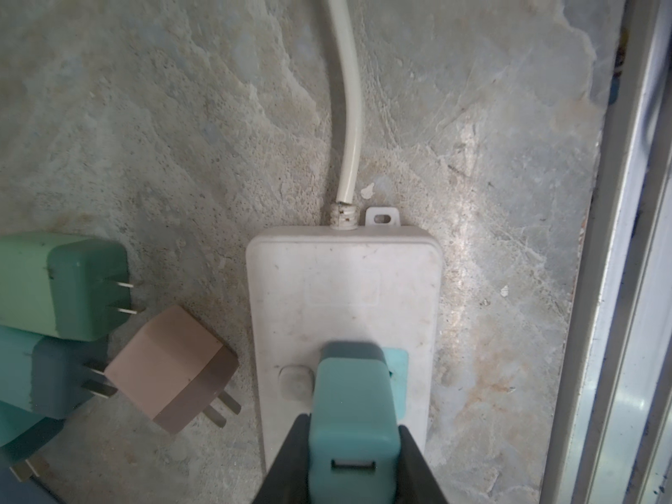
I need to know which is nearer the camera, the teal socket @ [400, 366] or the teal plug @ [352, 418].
the teal plug
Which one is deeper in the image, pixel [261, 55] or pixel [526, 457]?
pixel [526, 457]
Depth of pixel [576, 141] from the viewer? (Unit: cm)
12.3cm
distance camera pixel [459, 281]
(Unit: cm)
13.9cm
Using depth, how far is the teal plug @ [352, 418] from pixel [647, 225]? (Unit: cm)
15.7cm
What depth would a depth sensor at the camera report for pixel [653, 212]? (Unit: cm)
12.4cm
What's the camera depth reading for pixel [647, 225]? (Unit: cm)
12.6cm
